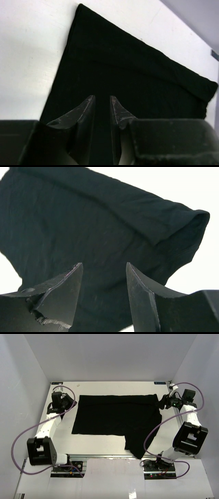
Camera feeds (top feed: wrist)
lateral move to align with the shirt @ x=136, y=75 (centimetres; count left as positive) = -9.2
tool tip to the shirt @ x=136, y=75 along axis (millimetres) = 187
